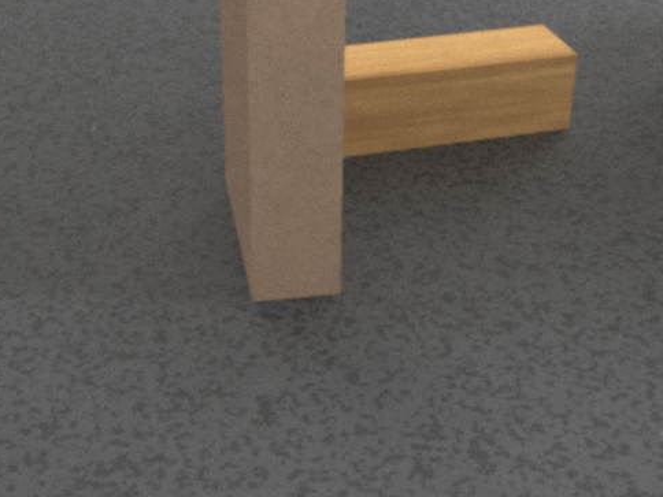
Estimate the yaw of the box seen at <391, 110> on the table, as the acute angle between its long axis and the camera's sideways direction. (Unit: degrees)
17

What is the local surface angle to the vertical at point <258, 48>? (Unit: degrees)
0

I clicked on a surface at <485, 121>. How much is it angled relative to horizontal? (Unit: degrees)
90

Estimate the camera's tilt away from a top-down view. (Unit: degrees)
58

